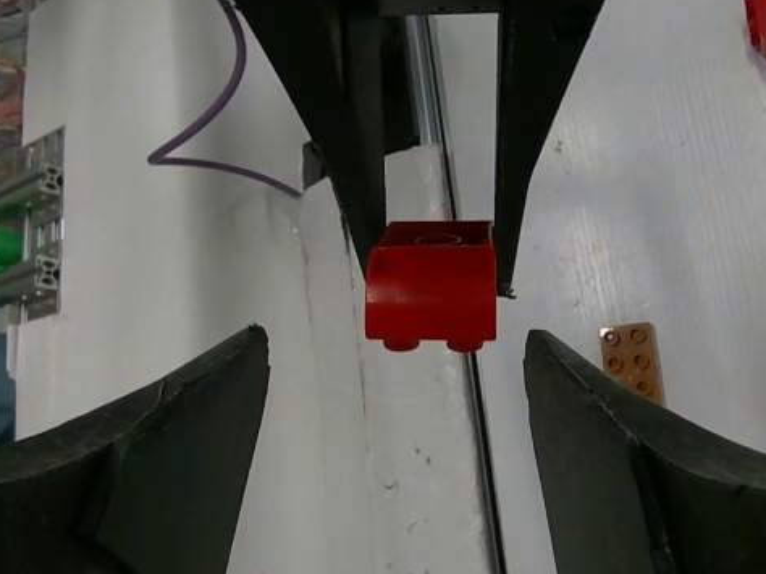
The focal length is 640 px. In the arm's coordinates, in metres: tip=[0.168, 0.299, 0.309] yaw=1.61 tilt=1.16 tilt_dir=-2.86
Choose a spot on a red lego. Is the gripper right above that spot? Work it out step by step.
Red lego: pixel (430, 290)
Spot straight below the gripper: (401, 341)
Error right in the picture ~ 0.007 m
Error up in the picture ~ 0.012 m
Picture right, in the arm's axes = (cos(yaw), sin(yaw)) = (cos(1.61), sin(1.61)) = (-0.039, 0.999)
Picture up, in the arm's axes = (-sin(yaw), cos(yaw)) = (-0.999, -0.039)
Move = error right * picture right + error up * picture up = 0.007 * (-0.039, 0.999) + 0.012 * (-0.999, -0.039) = (-0.012, 0.007) m
Goal = tip + move = (0.168, 0.299) + (-0.012, 0.007) = (0.156, 0.306) m
Distance to move = sqrt((-0.012)**2 + 0.007**2) = 0.014 m
Lined up (within 0.02 m)? 0.014 < 0.02, so yes
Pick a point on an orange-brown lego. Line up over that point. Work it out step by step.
Orange-brown lego: pixel (627, 345)
Spot straight below the gripper: (401, 341)
Error right in the picture ~ -0.009 m (measured parallel to the ground, though from here the point appears right of the landing spot)
Error up in the picture ~ 0.021 m
Picture right, in the arm's axes = (cos(yaw), sin(yaw)) = (cos(1.61), sin(1.61)) = (-0.039, 0.999)
Picture up, in the arm's axes = (-sin(yaw), cos(yaw)) = (-0.999, -0.039)
Move = error right * picture right + error up * picture up = -0.009 * (-0.039, 0.999) + 0.021 * (-0.999, -0.039) = (-0.021, -0.010) m
Goal = tip + move = (0.168, 0.299) + (-0.021, -0.010) = (0.147, 0.289) m
Distance to move = sqrt((-0.021)**2 + (-0.010)**2) = 0.023 m
Lined up to begin with (within 0.02 m)? 0.023 >= 0.02, so no
